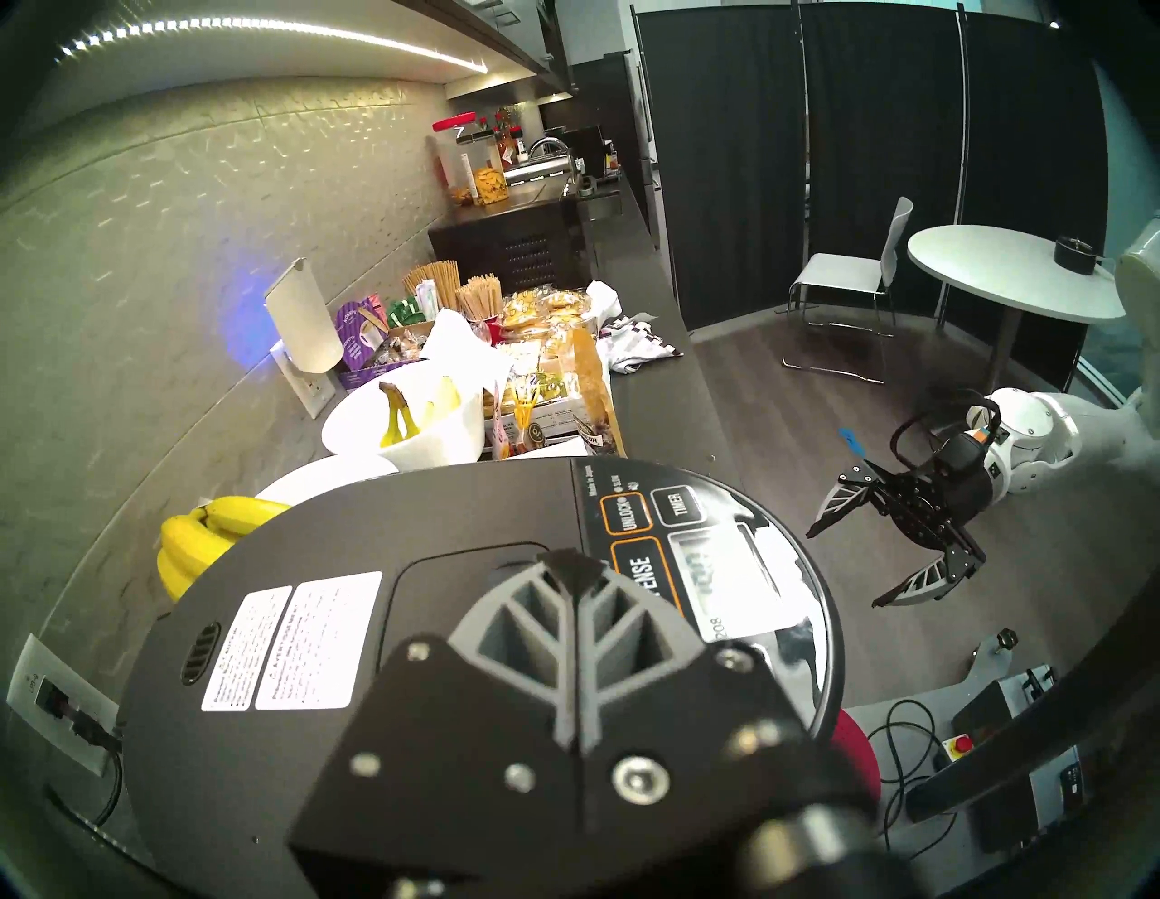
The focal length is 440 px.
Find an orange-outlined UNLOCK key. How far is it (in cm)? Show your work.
Position in the image: (626, 510)
Edges: (603, 516), (648, 510)
Span in the image = √((648 − 603)² + (516 − 510)²) = 45 px
Real span ≈ 1.8 cm
Distance from the camera = focal length × real span / span in the image = 440 × 1.8 / 45 = 17.6 cm
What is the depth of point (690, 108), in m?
2.235
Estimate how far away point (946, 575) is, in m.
0.329
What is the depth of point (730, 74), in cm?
212.8
